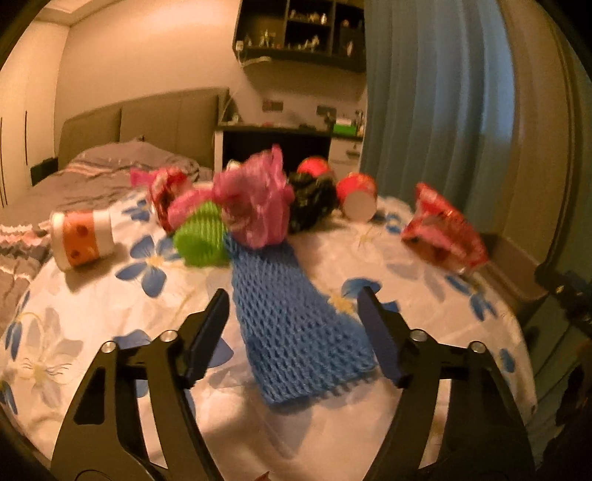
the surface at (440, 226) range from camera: 0.23 m
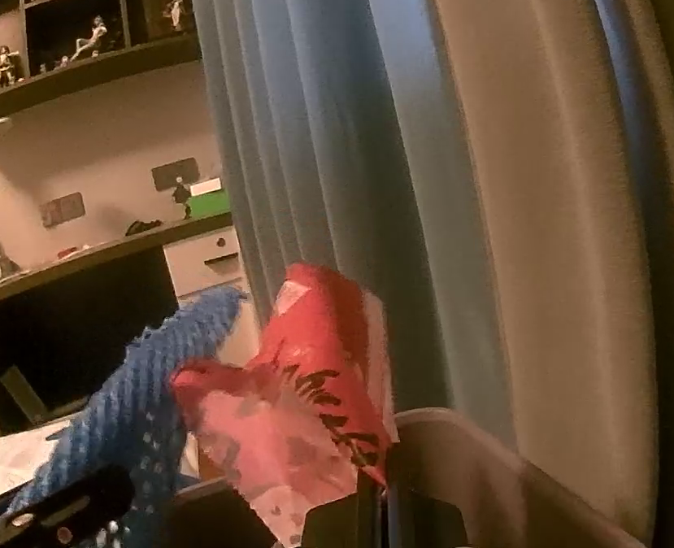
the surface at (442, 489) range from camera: 0.33 m
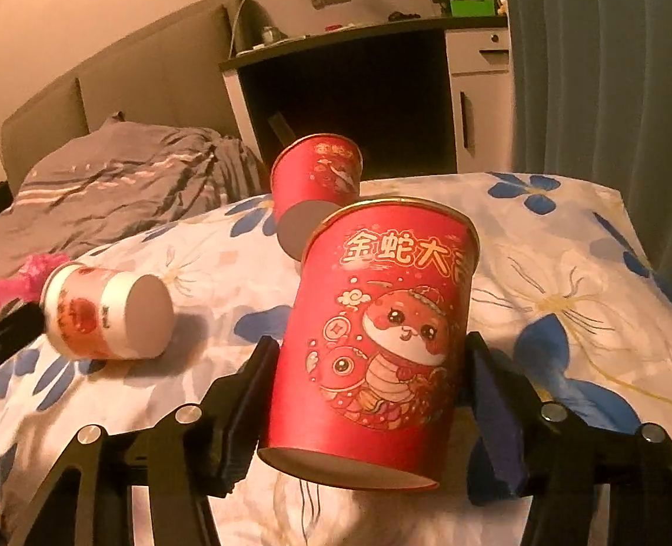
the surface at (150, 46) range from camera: 1.18 m
